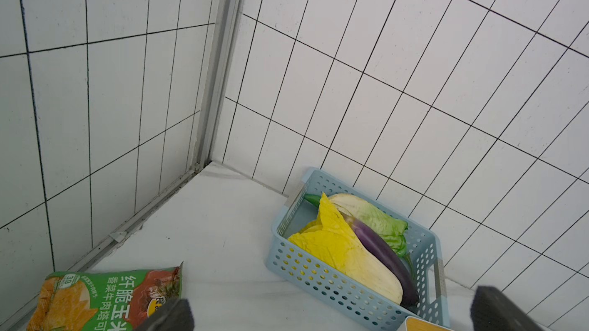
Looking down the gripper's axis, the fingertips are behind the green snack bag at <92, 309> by 136 millimetres.
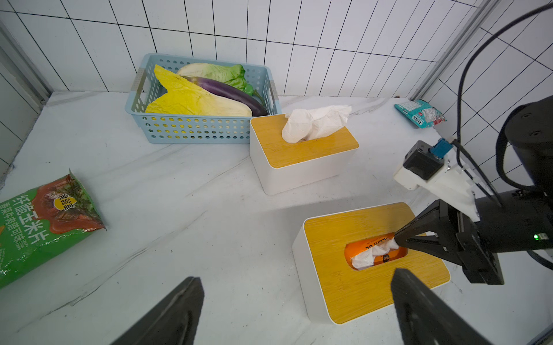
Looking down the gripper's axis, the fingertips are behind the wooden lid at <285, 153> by 272 millimetres.
